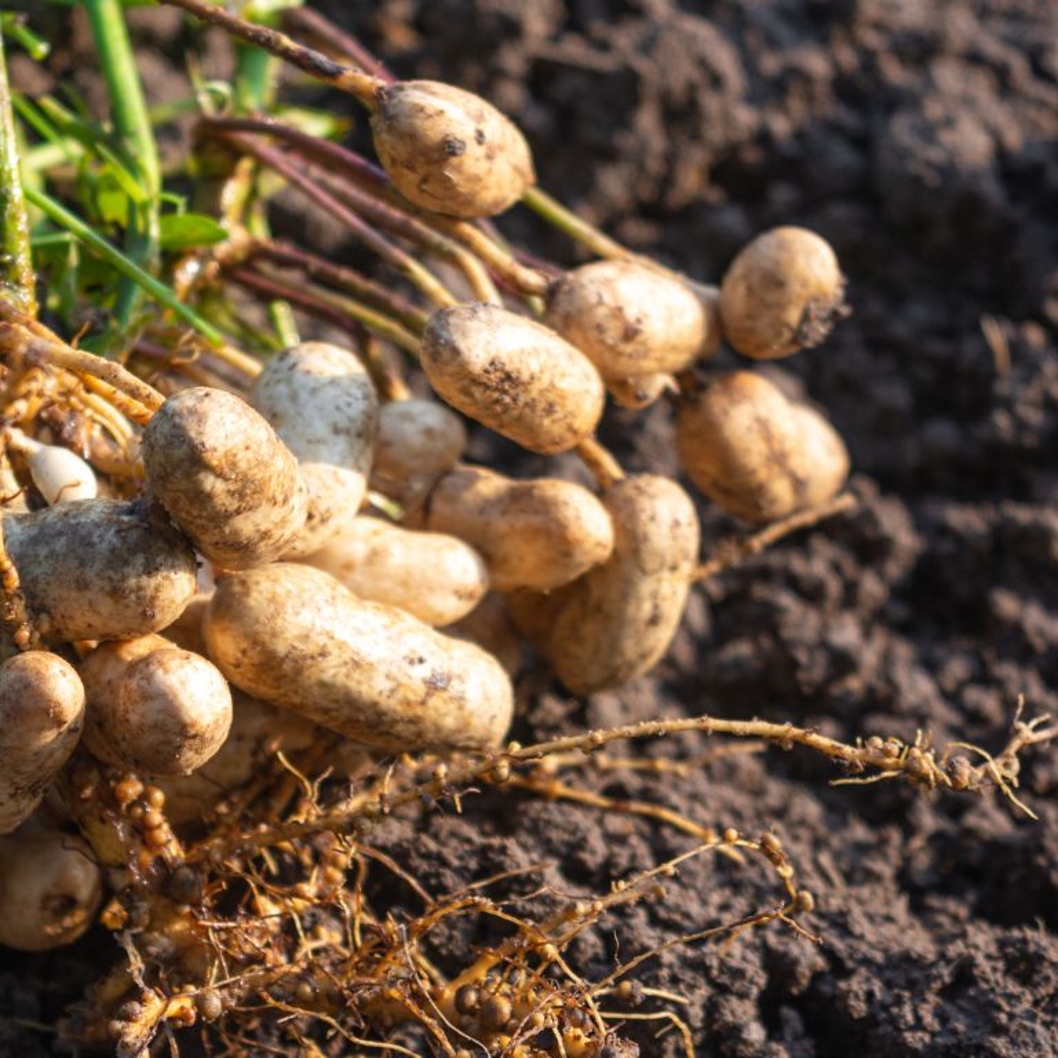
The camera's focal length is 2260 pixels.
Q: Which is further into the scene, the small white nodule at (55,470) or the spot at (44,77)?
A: the spot at (44,77)
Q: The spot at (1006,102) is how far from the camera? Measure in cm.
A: 39.4 cm
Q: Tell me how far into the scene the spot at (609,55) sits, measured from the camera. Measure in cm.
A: 39.1 cm
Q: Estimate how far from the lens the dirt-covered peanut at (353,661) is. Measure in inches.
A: 10.8 in
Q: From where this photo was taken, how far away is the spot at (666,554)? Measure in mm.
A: 303 mm
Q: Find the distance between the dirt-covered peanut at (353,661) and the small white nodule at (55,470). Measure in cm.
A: 4.3 cm
